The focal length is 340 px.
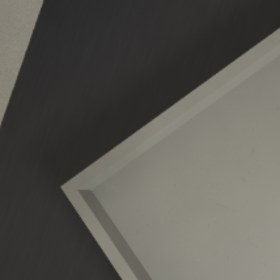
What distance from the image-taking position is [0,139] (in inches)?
9.46

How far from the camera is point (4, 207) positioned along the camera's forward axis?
0.762 feet

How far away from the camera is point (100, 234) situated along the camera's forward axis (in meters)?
0.19

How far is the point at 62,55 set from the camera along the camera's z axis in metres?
0.24
